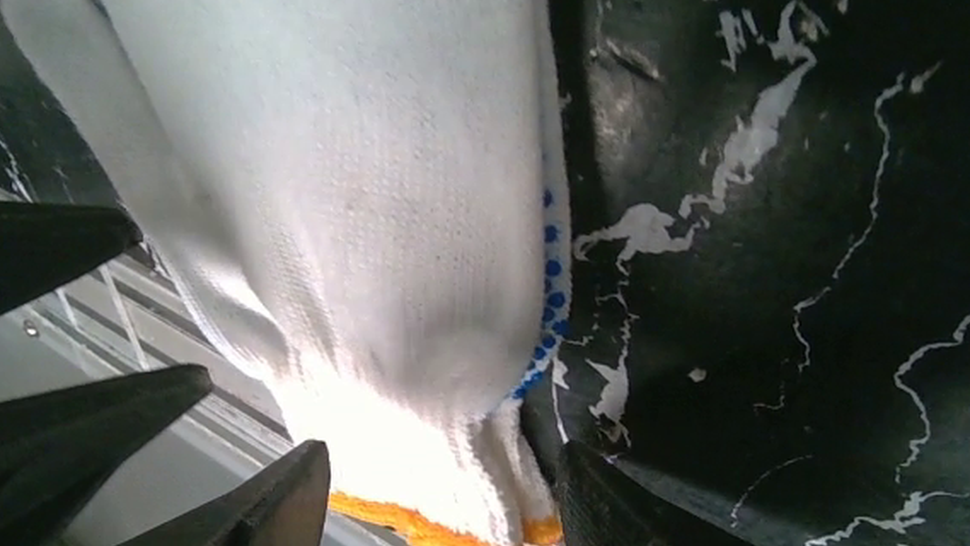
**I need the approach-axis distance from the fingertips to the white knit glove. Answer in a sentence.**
Only counting the approach direction, the white knit glove is forward of the fingertip plane by 0.037 meters.

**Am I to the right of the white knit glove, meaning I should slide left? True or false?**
True

